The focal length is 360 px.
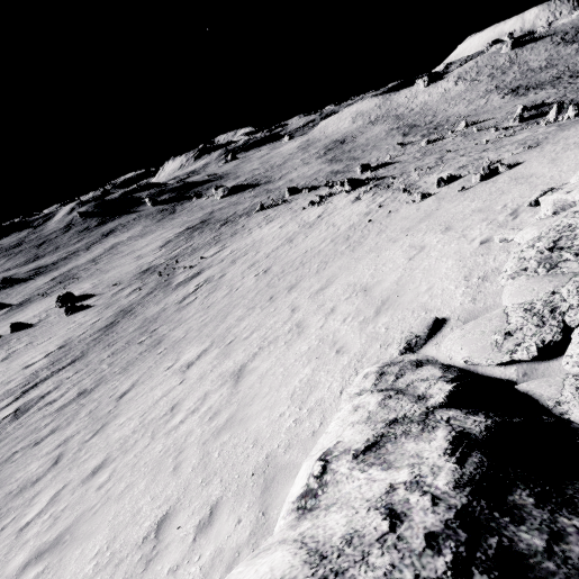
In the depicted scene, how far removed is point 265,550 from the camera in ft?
9.20

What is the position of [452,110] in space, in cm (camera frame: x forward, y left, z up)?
(6952, -3198, 3474)

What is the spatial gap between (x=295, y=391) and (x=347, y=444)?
155 inches

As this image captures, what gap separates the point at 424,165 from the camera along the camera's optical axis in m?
28.4

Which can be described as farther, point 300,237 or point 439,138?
point 439,138

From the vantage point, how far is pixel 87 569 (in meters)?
6.31

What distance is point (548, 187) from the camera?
893cm

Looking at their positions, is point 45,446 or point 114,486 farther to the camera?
point 45,446

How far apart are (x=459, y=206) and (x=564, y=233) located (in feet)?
21.6

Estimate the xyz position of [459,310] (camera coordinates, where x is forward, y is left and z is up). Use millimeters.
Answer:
(6352, -3112, -396)

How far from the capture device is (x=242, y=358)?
10.6m

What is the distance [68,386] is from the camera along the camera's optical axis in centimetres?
1665

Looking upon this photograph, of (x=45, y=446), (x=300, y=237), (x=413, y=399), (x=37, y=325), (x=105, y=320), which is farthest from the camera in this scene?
(x=37, y=325)

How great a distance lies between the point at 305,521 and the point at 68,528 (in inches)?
295

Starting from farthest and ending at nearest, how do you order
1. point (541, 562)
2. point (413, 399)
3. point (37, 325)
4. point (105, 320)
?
point (37, 325) > point (105, 320) > point (413, 399) > point (541, 562)

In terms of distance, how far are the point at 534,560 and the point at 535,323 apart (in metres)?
3.35

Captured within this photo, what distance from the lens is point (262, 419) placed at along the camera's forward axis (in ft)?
24.0

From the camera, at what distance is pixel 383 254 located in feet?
38.1

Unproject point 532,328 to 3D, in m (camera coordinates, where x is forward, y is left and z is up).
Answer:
(4.53, -3.22, -0.52)

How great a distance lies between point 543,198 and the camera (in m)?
7.27

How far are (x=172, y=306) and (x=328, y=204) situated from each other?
15.7m

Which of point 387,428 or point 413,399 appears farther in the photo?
point 413,399

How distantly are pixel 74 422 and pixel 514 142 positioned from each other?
2424cm
